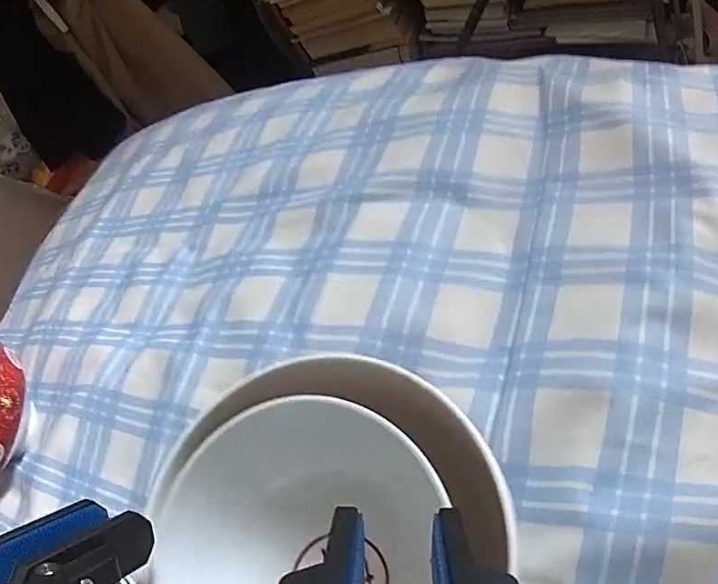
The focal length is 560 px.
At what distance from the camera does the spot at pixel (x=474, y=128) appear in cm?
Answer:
30.8 centimeters
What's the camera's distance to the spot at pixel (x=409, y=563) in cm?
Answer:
15.7 centimeters
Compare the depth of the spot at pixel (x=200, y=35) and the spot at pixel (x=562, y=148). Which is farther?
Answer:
The spot at pixel (x=200, y=35)
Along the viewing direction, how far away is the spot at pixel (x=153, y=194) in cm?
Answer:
43.8 centimeters
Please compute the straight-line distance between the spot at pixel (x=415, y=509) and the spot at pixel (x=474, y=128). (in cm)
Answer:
22.5 centimeters
